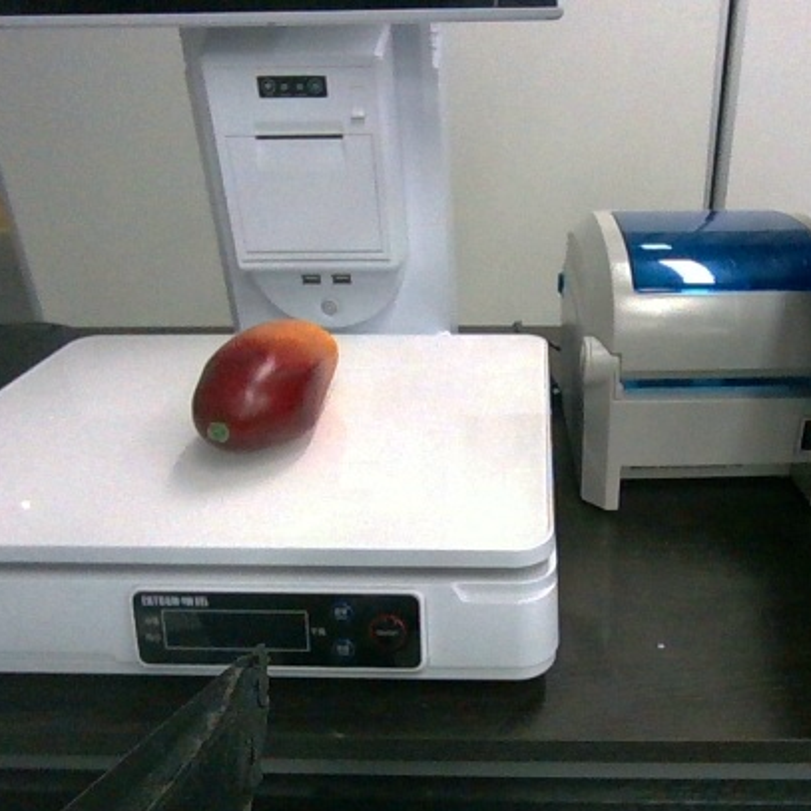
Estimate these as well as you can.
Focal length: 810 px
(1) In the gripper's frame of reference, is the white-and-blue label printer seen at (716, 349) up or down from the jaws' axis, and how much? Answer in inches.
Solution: The gripper should go 3.8 inches down.
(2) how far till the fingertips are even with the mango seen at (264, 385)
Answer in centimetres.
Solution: The mango seen at (264, 385): 29.9 centimetres.
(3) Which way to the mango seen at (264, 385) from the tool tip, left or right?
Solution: Hmm, left.
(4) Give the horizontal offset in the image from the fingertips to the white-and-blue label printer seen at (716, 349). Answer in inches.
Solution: Approximately 4.3 inches right.
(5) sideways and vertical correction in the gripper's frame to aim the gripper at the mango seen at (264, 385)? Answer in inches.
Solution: The gripper should go 5.4 inches left and 3.3 inches down.
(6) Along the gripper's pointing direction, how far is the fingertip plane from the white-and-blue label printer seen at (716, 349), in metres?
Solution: About 0.392 metres along the axis.
